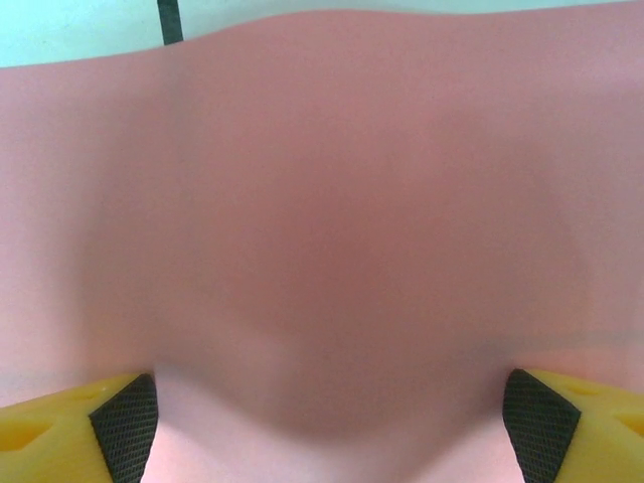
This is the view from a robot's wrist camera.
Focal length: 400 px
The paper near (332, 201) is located four centimetres from the end effector's fingertips.
